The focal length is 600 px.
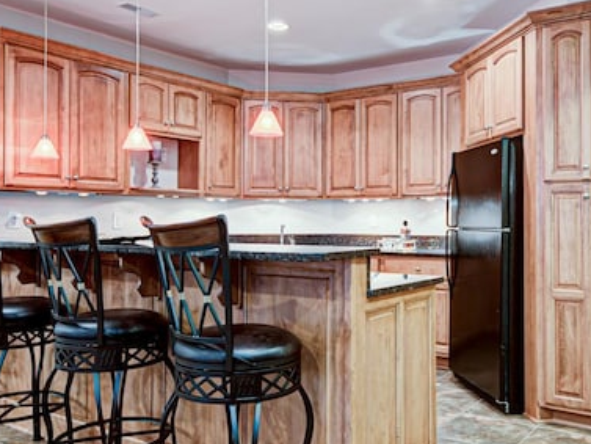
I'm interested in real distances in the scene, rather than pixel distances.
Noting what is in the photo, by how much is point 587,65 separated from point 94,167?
140 inches

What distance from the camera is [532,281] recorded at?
138 inches

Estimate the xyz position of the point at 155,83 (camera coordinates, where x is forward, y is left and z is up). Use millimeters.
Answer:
(5193, 1172, 1177)

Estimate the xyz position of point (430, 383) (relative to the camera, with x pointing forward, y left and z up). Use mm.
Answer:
(2665, -612, -728)

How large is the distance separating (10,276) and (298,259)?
2.42 m

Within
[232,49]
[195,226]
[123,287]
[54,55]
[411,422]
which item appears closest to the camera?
[195,226]

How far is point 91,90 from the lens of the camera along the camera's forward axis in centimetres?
472

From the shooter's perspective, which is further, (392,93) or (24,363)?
(392,93)

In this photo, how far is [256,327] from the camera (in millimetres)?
2251

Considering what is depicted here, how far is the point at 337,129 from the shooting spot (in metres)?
5.92

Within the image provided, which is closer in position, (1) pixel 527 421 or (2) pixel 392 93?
(1) pixel 527 421

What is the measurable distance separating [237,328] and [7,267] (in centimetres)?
218

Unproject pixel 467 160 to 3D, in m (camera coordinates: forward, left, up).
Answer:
(4.16, -1.24, 0.44)

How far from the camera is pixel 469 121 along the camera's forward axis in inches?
172

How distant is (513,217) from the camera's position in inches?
141

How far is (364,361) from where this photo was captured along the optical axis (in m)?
2.25

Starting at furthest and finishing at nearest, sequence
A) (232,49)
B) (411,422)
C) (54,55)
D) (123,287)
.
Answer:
(232,49) → (54,55) → (123,287) → (411,422)

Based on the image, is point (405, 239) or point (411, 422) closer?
point (411, 422)

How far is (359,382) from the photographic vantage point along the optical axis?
7.33ft

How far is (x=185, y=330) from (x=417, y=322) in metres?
1.01

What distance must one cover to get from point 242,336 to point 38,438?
1.94 metres

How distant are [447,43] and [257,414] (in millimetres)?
3986

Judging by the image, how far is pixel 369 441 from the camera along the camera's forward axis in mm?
2292
